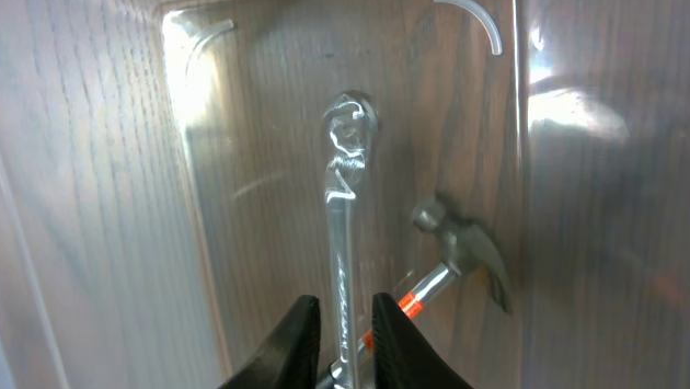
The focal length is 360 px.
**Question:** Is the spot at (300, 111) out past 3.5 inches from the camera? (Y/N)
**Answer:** Y

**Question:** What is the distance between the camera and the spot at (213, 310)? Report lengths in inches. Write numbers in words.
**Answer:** Eight inches

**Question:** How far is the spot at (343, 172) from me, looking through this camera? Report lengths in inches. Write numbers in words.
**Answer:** Seven inches

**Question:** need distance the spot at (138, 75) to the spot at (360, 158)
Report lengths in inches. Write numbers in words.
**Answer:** Four inches

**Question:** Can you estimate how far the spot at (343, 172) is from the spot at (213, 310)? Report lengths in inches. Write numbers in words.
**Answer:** Four inches

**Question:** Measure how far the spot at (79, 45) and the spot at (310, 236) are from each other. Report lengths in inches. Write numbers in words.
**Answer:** Six inches

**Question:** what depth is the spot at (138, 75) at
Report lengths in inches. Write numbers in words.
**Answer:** Seven inches

